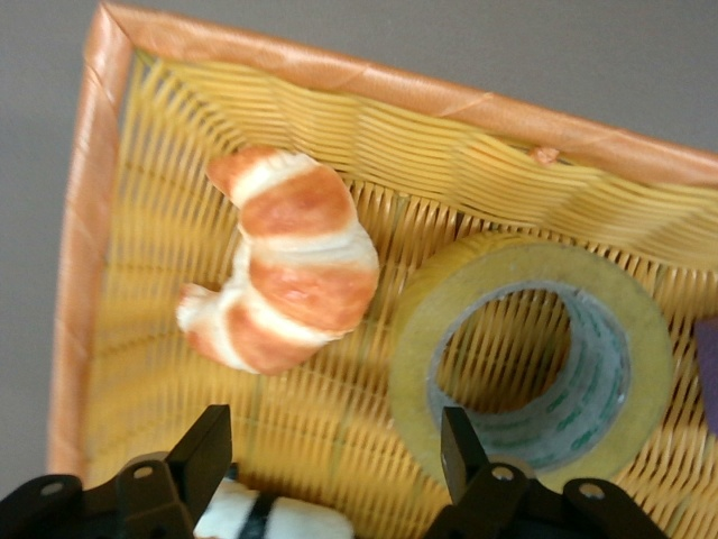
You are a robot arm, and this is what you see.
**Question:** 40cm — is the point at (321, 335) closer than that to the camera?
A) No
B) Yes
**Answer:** B

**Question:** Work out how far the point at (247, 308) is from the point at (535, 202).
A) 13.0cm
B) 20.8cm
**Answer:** A

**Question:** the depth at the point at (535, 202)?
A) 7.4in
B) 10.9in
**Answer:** A

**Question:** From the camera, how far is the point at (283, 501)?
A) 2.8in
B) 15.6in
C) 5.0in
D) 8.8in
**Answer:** D

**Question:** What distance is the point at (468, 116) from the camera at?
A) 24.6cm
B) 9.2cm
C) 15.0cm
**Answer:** C

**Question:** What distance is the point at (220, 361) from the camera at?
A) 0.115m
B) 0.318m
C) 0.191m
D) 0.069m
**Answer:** C

